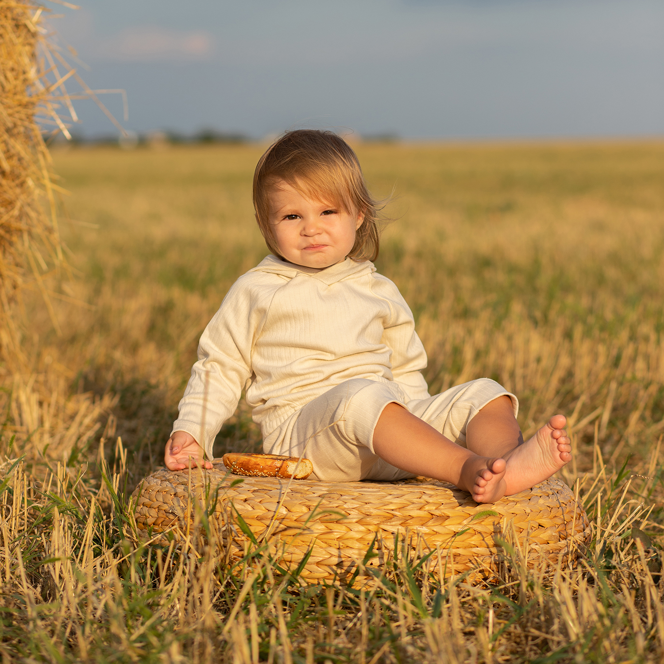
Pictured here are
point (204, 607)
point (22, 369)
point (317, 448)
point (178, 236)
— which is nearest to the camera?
point (204, 607)

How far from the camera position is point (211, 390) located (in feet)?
8.20

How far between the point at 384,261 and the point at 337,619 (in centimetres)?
584

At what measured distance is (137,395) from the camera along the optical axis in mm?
3809

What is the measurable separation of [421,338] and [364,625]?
3062 millimetres

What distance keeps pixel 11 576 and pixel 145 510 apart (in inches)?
15.3

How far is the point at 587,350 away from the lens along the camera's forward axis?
13.8 ft

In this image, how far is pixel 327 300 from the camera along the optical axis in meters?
2.53

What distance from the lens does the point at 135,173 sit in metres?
27.5

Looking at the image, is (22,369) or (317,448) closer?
(317,448)

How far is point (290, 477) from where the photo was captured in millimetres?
2250

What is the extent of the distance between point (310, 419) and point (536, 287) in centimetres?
420

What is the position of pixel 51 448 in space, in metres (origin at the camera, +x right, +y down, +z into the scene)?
(-1.20, 0.50, 3.12)

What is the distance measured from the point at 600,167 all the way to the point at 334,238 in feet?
85.0

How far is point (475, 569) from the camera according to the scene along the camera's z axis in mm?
1967

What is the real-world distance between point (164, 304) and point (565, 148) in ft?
147

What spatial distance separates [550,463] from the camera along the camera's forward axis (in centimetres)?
200

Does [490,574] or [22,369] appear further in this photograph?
[22,369]

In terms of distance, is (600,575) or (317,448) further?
(317,448)

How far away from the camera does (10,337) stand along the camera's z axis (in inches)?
144

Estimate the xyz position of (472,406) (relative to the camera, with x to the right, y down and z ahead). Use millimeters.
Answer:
(451, 239, 2354)

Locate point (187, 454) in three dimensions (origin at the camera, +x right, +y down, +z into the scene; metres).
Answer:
(-0.46, 0.39, 2.34)

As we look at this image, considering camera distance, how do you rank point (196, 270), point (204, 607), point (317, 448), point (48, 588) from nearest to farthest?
1. point (204, 607)
2. point (48, 588)
3. point (317, 448)
4. point (196, 270)
